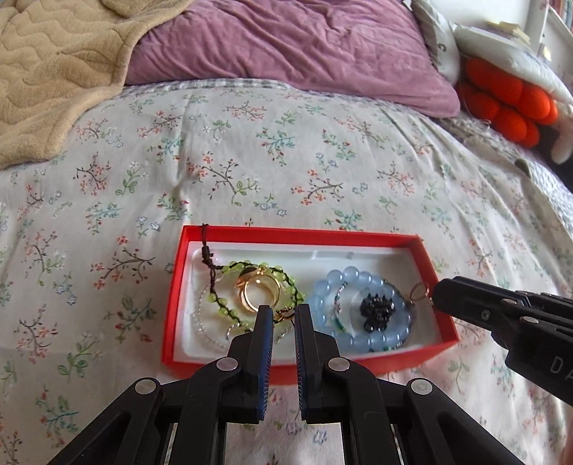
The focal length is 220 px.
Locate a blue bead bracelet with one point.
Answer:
(358,279)

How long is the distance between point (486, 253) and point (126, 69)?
2.210 feet

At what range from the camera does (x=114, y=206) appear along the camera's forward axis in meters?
0.24

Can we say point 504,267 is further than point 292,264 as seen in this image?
Yes

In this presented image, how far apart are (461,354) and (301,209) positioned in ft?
0.69

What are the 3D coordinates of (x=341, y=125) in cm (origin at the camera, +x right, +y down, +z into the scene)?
(7.6, -16.3, 34.2)

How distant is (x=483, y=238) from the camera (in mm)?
279

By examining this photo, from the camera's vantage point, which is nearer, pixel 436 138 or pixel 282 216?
pixel 282 216

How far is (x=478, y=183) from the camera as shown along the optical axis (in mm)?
335

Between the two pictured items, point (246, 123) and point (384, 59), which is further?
point (384, 59)

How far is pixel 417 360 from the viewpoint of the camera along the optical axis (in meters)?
0.15

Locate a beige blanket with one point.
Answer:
(53, 72)

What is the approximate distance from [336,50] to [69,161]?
1.768 feet

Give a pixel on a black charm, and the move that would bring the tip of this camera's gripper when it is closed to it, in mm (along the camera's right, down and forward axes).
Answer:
(375, 311), offset (58, 12, 32)

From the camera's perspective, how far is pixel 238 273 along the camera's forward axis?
0.540 feet

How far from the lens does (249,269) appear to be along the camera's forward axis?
16.7cm

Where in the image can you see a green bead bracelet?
(227,312)

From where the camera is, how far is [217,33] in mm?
395

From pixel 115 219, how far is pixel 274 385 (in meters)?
0.21

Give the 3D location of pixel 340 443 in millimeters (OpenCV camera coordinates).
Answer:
(35, 134, 134)

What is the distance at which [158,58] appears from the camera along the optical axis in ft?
1.27

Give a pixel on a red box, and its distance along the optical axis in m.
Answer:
(307, 236), 0.184 m

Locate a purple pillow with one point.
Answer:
[286, 47]
